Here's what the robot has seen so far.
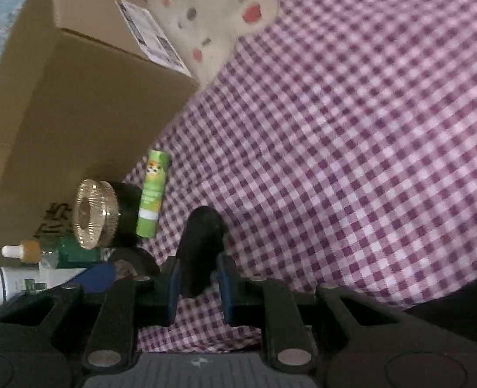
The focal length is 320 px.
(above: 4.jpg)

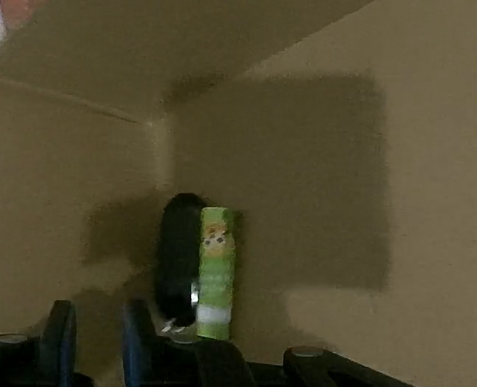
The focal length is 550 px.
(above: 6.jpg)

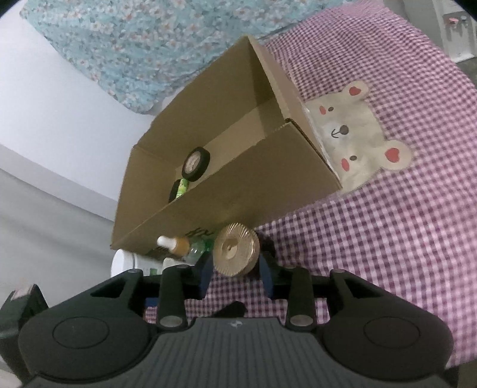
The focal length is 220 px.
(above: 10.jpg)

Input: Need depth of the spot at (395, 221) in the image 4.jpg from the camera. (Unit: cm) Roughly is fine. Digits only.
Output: 14
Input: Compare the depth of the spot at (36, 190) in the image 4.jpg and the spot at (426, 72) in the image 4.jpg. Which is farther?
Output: spot at (36, 190) in the image 4.jpg
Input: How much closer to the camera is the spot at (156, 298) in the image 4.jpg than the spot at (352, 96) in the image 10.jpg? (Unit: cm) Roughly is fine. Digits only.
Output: 13
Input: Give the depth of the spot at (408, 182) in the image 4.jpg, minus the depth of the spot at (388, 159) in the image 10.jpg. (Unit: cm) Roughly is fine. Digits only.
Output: -3
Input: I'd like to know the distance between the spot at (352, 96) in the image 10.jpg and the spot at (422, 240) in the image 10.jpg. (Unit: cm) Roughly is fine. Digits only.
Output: 18
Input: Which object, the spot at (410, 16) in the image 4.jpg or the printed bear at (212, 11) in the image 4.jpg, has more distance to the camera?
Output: printed bear at (212, 11) in the image 4.jpg
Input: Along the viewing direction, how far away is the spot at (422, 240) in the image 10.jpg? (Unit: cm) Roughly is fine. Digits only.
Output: 13
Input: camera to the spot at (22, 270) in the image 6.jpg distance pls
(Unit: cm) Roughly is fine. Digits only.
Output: 21
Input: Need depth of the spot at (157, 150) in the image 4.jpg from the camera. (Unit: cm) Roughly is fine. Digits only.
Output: 22
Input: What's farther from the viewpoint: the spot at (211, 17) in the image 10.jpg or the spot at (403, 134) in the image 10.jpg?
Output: spot at (211, 17) in the image 10.jpg
